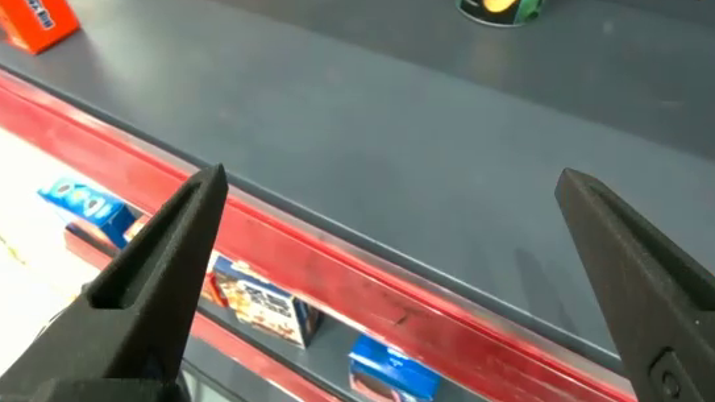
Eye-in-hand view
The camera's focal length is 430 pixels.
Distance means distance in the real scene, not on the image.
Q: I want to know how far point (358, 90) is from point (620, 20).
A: ~24.6 centimeters
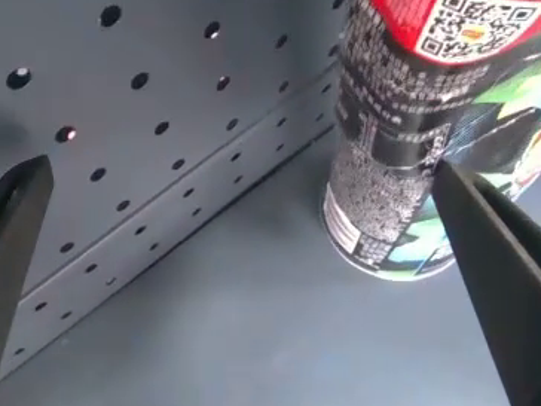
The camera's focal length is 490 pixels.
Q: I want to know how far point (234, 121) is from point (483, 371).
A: ~14.4 centimeters
